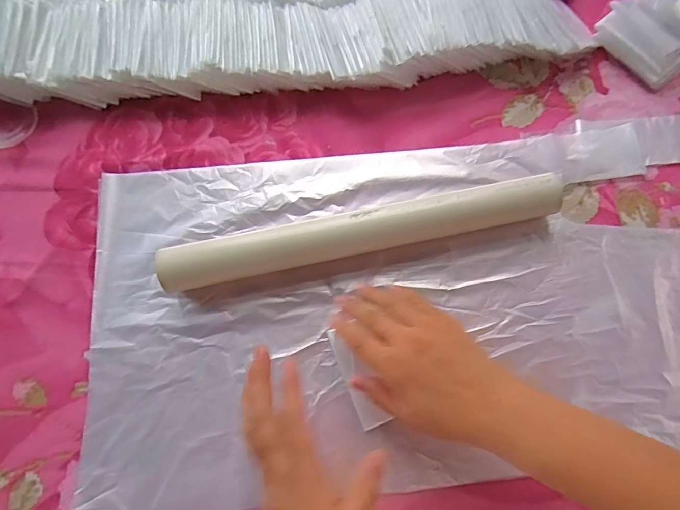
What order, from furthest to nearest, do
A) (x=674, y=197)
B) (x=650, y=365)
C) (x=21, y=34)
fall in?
(x=21, y=34) → (x=674, y=197) → (x=650, y=365)

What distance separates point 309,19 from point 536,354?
0.392m

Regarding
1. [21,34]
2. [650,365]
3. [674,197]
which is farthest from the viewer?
[21,34]

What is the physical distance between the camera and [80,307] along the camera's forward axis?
0.379 metres

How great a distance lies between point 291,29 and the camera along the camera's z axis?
416 millimetres

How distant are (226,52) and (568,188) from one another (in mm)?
365

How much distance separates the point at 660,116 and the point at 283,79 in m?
0.397

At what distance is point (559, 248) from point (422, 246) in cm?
13.2

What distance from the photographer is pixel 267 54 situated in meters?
0.411

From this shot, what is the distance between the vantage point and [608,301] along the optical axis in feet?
1.165

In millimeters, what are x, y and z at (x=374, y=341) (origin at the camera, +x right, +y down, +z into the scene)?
(26, 64, 297)

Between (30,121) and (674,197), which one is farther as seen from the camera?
(30,121)

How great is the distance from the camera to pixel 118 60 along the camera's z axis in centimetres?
41.3

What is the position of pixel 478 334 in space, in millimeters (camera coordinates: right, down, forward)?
(124, 71, 353)

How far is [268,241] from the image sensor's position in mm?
347

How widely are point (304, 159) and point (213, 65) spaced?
0.408 feet

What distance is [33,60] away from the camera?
412mm

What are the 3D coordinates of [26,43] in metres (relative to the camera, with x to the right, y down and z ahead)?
(-0.300, -0.204, 0.415)

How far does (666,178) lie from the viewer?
0.385 meters

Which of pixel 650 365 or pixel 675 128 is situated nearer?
pixel 650 365

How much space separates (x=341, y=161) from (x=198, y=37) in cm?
18.5

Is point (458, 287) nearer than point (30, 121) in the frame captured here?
Yes

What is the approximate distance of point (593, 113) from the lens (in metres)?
0.413
